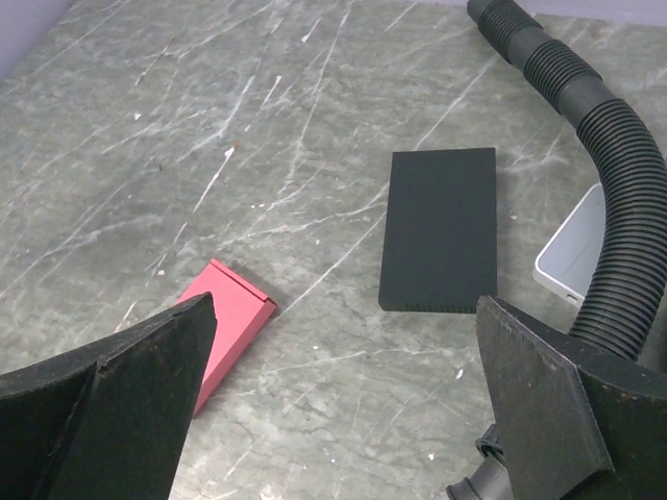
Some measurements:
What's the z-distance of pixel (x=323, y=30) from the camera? 60.3 centimeters
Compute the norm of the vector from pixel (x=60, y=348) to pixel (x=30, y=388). 49.1 centimeters
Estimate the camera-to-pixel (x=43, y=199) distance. 61.4 centimeters
